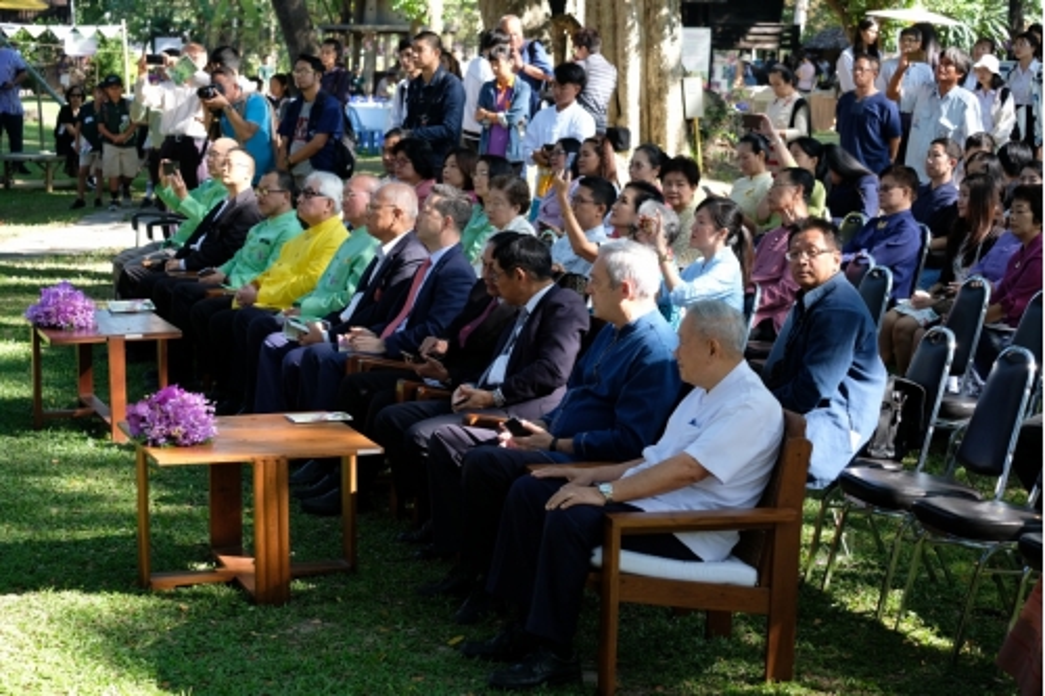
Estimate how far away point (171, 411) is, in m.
5.621
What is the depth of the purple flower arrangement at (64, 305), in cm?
828.9
